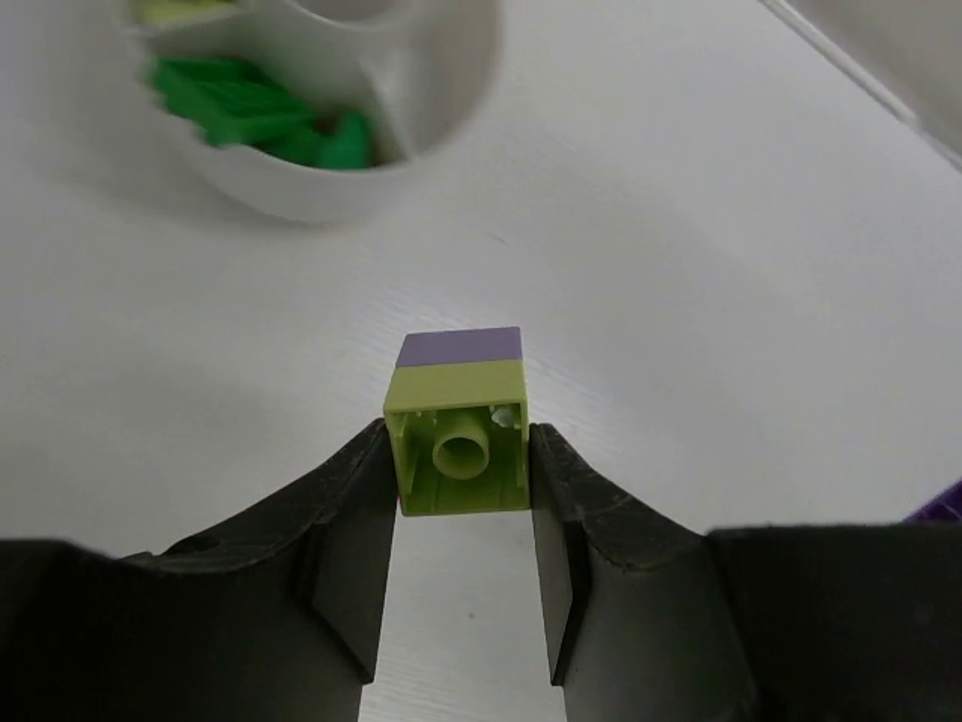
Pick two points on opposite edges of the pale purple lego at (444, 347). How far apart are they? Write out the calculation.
Real span ~ 3.2 cm
Opposite edges: (401, 350), (521, 342)
Apparent span = sqrt((521 - 401)**2 + (350 - 342)**2) = 120 px
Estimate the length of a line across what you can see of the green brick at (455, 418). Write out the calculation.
Real span ~ 3.5 cm
Opposite edges: (452, 365), (462, 512)
Apparent span = sqrt((462 - 452)**2 + (512 - 365)**2) = 147 px
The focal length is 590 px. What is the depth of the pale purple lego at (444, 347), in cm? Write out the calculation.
Depth = focal length * real span / apparent span = 590 * 3.2 / 120 = 15.7 cm
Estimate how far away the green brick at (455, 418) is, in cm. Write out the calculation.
Depth = focal length * real span / apparent span = 590 * 3.5 / 147 = 14.0 cm
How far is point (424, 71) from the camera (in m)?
0.323
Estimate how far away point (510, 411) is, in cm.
13.7
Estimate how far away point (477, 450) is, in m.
0.141
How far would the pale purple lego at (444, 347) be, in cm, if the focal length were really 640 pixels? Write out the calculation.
Depth = focal length * real span / apparent span = 640 * 3.2 / 120 = 17.1 cm
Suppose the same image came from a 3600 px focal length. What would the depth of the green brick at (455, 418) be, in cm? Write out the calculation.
Depth = focal length * real span / apparent span = 3600 * 3.5 / 147 = 85.7 cm
